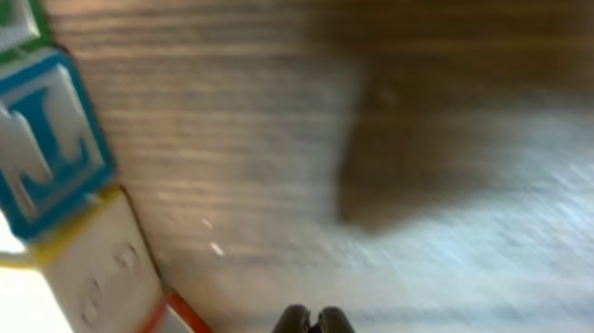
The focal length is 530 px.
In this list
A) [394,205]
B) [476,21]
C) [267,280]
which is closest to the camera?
[476,21]

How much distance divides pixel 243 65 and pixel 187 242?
4.9 centimetres

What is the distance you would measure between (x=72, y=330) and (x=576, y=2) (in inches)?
4.19

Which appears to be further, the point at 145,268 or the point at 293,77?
the point at 145,268

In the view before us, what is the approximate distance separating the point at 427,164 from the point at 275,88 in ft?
0.102

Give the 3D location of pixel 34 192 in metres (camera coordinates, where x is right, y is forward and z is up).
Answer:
(-0.049, 0.100, -0.005)

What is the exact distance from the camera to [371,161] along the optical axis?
0.099 metres

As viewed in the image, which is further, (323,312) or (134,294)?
(134,294)

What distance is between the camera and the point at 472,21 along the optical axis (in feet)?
0.264

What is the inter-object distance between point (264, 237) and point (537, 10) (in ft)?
0.231

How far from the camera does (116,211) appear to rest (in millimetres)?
119

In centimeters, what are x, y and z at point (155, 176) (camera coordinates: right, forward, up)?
(-3.1, 11.7, -0.2)

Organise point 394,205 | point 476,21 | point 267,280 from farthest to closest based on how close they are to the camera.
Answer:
point 267,280, point 394,205, point 476,21

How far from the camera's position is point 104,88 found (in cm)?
10.9

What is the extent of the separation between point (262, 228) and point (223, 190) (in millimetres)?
12

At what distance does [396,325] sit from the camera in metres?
0.118

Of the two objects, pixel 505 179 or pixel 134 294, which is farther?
pixel 134 294

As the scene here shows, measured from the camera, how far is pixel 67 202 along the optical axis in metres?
0.107

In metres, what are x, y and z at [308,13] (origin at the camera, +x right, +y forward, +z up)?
(0.002, 0.088, 0.026)

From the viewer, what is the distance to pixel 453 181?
96 mm

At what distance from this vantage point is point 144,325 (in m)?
0.126

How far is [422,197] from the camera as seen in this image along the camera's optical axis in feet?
0.326
